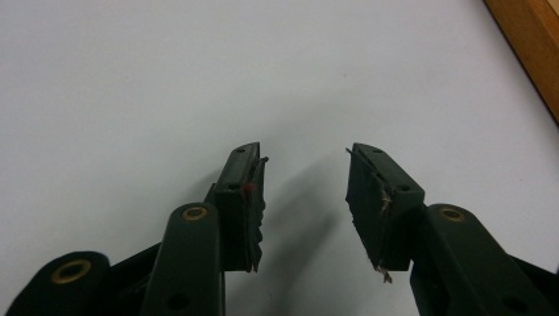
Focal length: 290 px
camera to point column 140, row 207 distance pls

roughly 4.7 in

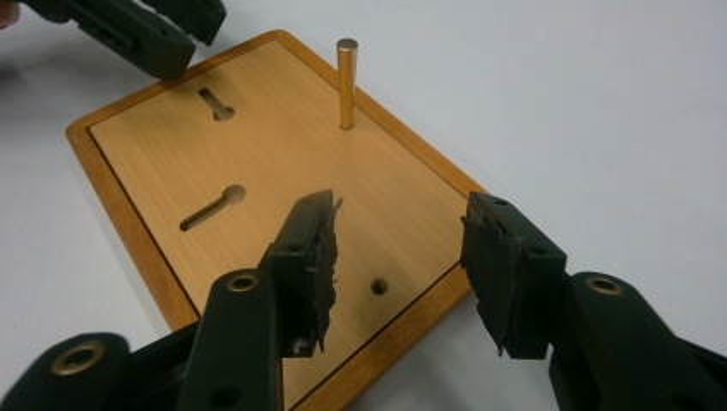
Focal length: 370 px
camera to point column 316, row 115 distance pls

roughly 6.8 in

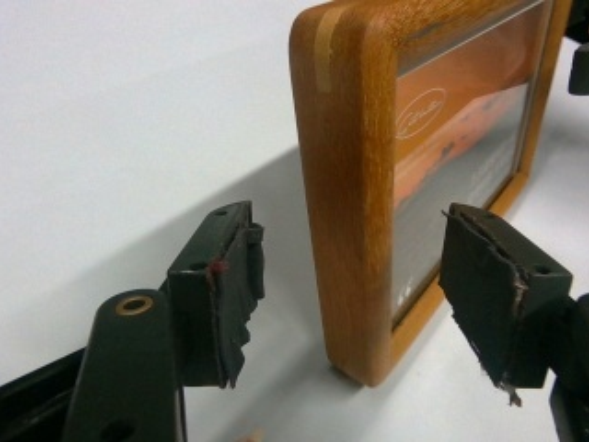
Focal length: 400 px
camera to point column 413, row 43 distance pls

roughly 3.3 in

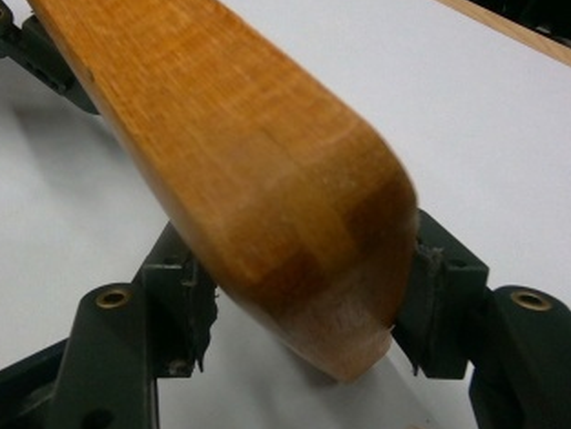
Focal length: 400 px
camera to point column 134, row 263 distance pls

roughly 6.2 in

